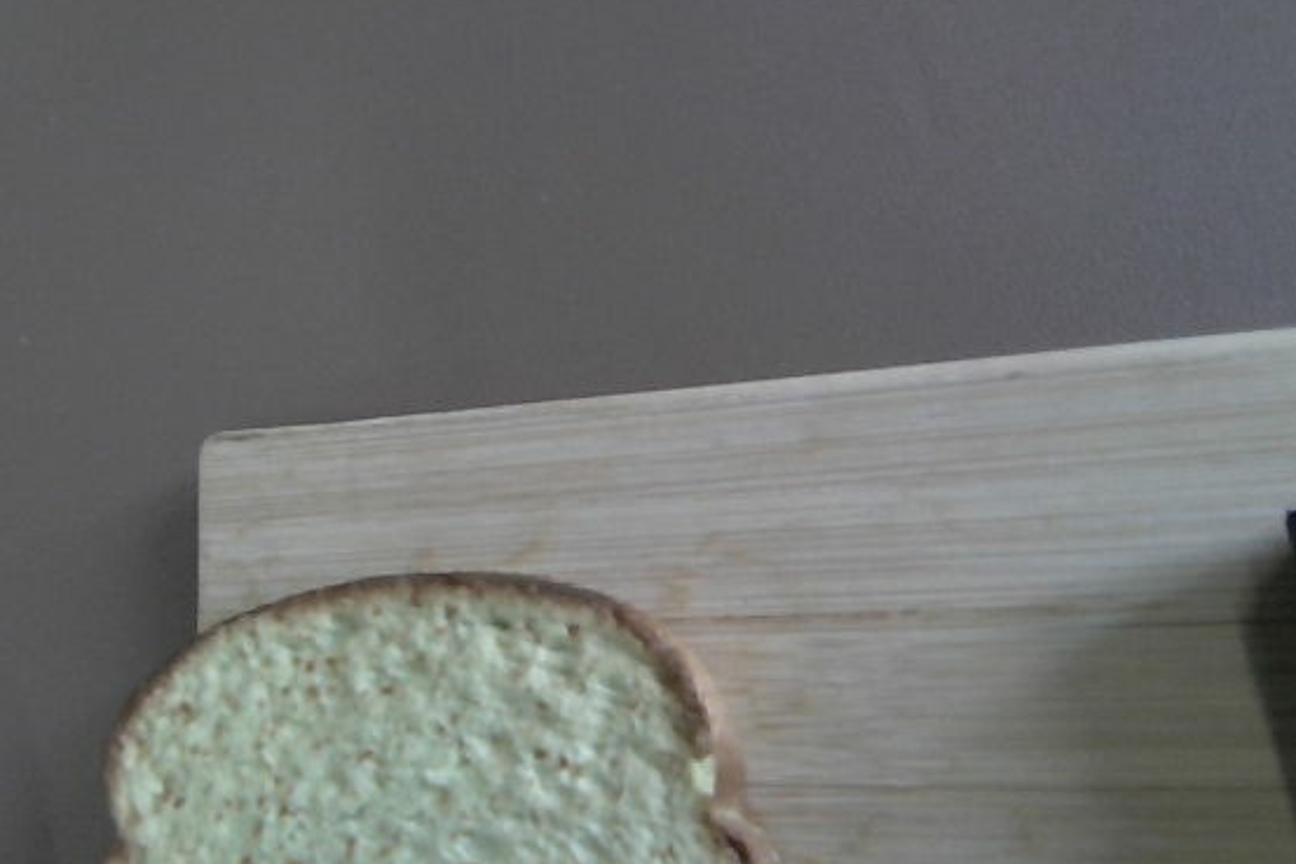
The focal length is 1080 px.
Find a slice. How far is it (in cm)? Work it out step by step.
Pixel: (411, 808)
Edge pixels: (108, 793), (744, 793)
Size in the image = 744 - 108 = 636 px
Physical size ≈ 10.0 cm
Distance = focal length × physical size / size in the image = 1080 × 10.0 / 636 = 17.0 cm
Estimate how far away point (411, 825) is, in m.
0.160
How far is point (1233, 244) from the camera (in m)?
0.178
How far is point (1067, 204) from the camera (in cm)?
18.7
